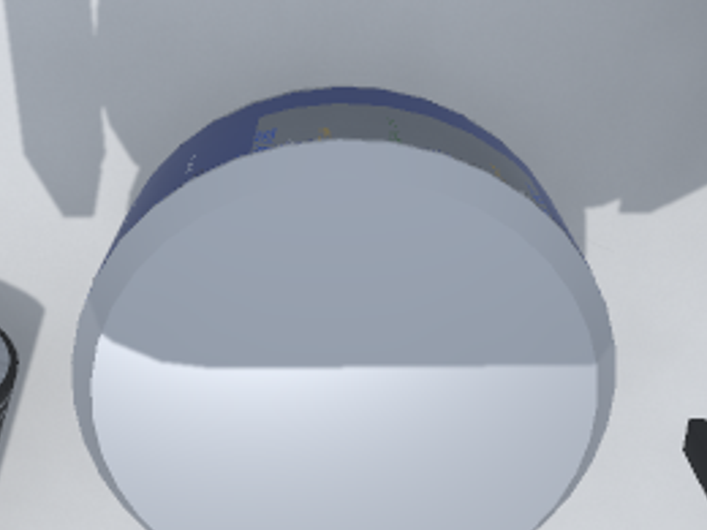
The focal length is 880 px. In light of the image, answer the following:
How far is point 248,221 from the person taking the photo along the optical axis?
12.3cm

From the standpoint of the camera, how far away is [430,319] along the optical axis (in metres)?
0.131

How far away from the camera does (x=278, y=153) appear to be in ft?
0.400

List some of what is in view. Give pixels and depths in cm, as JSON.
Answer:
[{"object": "can", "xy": [343, 349], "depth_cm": 13.3}]

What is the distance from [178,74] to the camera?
148 mm

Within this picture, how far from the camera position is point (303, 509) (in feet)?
0.483

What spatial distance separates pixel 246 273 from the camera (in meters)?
0.127

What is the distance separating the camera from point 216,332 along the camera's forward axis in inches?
5.17
